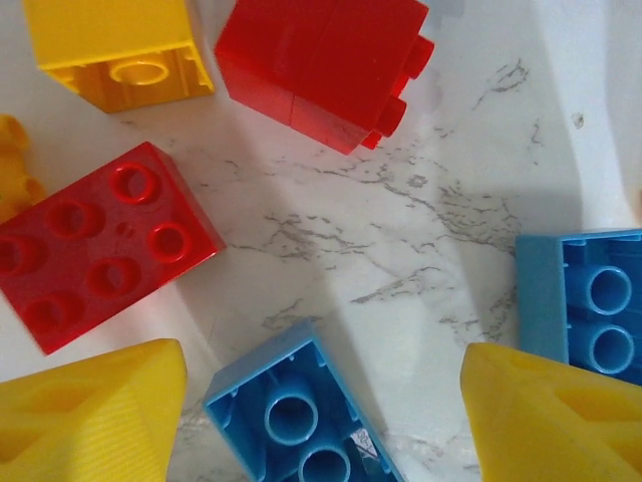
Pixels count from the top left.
Input: what depth is the surface at (x=452, y=210) at
[millimeters] Just the number.
Output: 121
Input: Which has the larger depth value, the surface at (x=348, y=62) or the surface at (x=331, y=297)?
Output: surface at (x=331, y=297)
Input: From where this photo was taken, how far away is the blue brick at pixel (x=296, y=417), in millimeters? Just the number.
Output: 98
Input: Camera distance of the surface at (x=437, y=271), in millimeters? Just the number.
Output: 121
Input: How far does the surface at (x=414, y=189) lie from the point of view of this shot, in millimeters? Just the number.
Output: 120
Input: Give me the depth of the surface at (x=172, y=362). [millimeters] Just the number.
Output: 88
